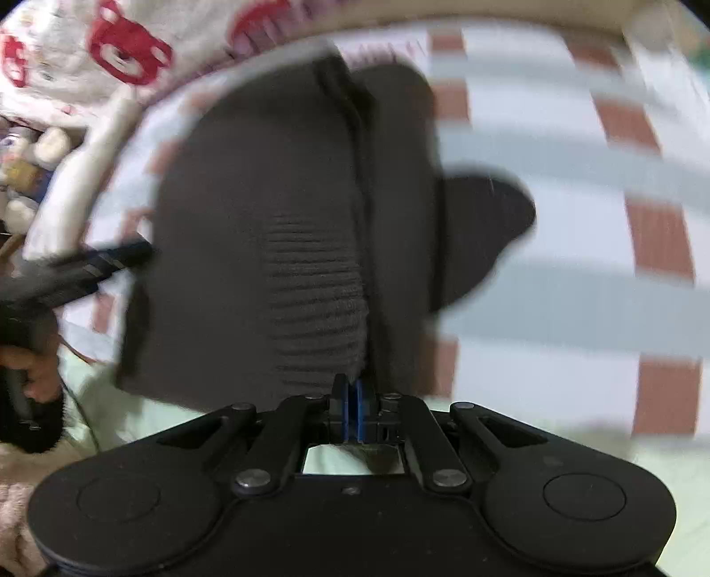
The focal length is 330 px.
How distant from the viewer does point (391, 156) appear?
0.245 m

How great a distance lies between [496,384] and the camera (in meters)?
0.201

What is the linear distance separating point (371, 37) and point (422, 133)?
28.8cm

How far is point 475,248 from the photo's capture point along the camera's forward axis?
23.4 cm

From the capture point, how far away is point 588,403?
173 millimetres

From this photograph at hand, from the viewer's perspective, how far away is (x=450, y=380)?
0.212 m

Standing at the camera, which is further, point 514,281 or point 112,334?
point 112,334

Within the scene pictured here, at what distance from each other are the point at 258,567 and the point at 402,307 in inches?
7.67

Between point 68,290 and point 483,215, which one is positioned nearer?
point 68,290

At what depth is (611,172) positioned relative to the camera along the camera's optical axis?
0.679 feet

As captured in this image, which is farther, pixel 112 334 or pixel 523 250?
pixel 112 334

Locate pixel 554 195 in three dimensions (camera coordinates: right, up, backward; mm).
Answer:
(169, 93, -222)

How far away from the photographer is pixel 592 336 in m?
0.185

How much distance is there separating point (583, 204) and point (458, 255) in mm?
122

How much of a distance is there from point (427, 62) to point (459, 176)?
200 mm

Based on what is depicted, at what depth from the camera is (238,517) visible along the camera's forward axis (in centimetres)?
4.7

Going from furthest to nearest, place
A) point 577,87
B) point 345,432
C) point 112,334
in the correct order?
point 112,334 > point 577,87 > point 345,432

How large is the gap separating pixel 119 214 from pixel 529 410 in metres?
0.626

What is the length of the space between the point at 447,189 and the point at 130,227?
454 mm

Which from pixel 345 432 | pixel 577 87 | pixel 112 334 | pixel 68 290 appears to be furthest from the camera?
pixel 112 334

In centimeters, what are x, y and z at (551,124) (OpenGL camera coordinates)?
(19.7, 17.9, -24.0)

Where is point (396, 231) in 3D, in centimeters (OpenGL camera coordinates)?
(3.4, 5.6, -23.1)

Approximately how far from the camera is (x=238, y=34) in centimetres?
39.6
